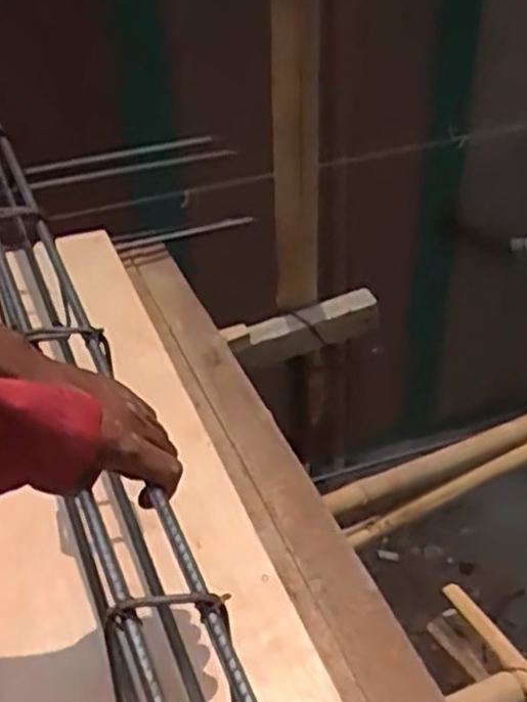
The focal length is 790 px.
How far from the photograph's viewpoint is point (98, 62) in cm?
141.9

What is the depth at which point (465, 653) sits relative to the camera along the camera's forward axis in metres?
1.191

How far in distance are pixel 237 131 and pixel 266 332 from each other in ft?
0.913

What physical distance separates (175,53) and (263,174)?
11.52 inches

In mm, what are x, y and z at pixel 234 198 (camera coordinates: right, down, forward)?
(-42, -225, 1184)

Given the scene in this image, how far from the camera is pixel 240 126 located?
1106mm

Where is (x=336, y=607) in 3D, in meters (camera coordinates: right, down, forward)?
(0.065, 0.228, 0.683)

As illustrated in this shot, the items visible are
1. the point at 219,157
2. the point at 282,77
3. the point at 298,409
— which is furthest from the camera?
the point at 298,409

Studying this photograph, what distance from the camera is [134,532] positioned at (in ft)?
2.098

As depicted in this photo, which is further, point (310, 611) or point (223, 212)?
point (223, 212)

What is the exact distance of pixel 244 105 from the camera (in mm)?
1090

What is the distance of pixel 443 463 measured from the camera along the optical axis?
1.503 metres

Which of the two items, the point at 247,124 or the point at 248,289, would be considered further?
the point at 248,289

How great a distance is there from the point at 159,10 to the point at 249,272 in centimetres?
44.3

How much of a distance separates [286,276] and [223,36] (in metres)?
0.338

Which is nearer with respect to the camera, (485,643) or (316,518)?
(316,518)

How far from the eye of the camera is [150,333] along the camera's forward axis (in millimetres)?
936

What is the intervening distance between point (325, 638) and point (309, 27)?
0.690 m

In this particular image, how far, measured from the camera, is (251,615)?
1.952 feet

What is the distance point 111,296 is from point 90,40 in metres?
0.605

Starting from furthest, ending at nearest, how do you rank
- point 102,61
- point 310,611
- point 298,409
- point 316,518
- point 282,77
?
1. point 102,61
2. point 298,409
3. point 282,77
4. point 316,518
5. point 310,611

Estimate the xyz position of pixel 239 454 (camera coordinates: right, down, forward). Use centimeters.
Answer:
(-2.6, 11.5, 86.4)

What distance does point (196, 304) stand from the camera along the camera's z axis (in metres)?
1.099
